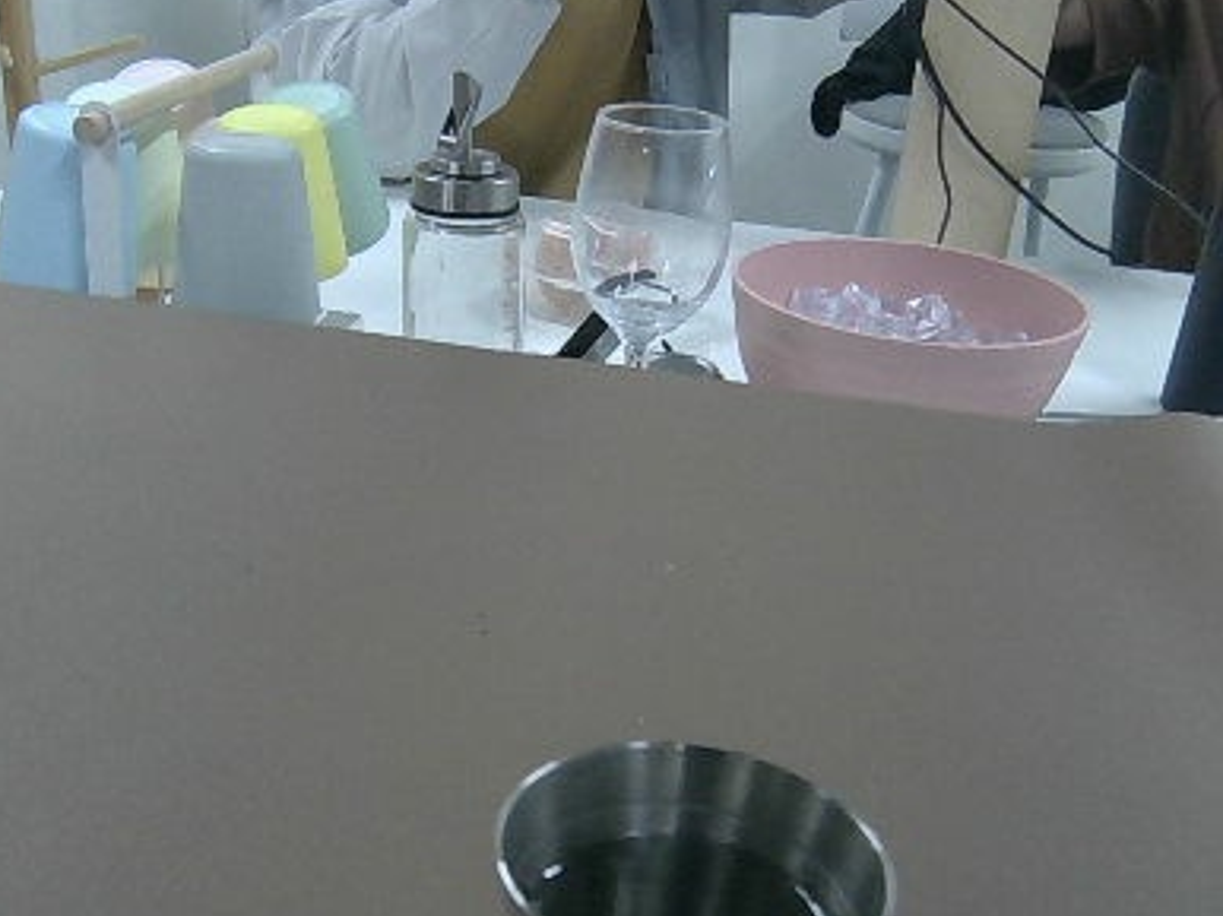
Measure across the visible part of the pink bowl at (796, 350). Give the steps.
Actual size: about 17.7 cm
Opposite edges: (735, 301), (1078, 345)
Size in the image = sqrt((1078 - 735)^2 + (345 - 301)^2) = 346 px
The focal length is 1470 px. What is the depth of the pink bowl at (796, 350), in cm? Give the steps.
Distance from the camera = focal length * actual size / size in the image = 1470 * 17.7 / 346 = 75.2 cm
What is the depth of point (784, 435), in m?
0.594
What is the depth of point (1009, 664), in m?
0.448
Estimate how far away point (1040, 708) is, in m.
0.427
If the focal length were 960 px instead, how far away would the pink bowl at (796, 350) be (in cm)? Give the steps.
Distance from the camera = focal length * actual size / size in the image = 960 * 17.7 / 346 = 49.1 cm
